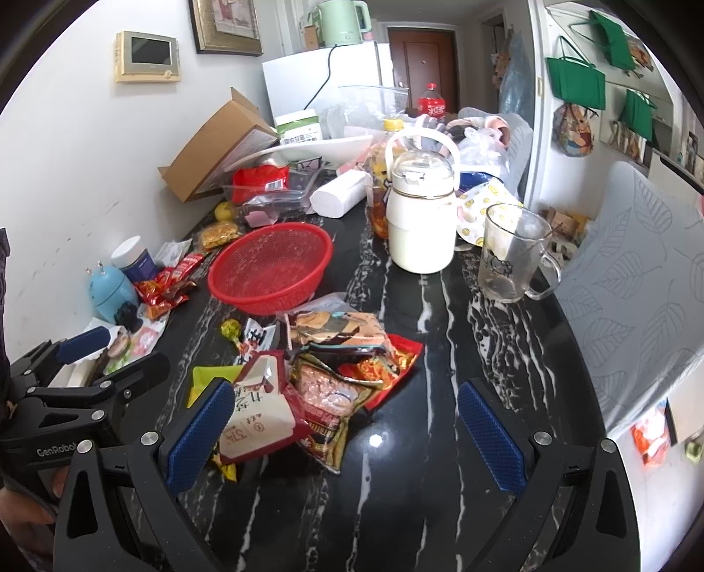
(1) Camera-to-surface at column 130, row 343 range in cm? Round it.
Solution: Around 34 cm.
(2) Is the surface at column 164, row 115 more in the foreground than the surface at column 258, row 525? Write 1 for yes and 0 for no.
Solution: 0
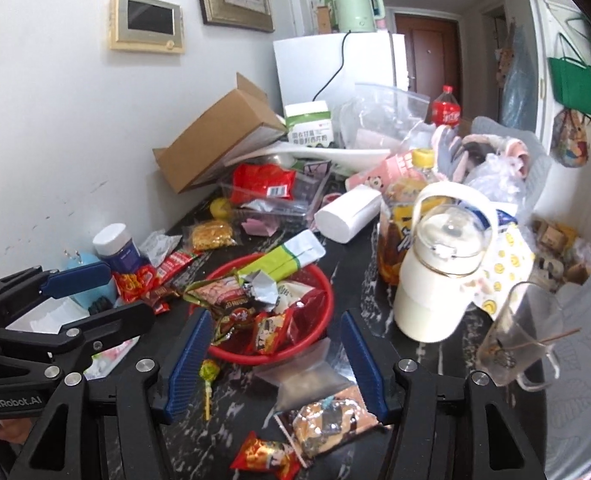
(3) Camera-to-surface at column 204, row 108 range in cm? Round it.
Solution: Around 66 cm.
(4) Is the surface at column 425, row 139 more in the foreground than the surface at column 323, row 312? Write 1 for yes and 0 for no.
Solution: 0
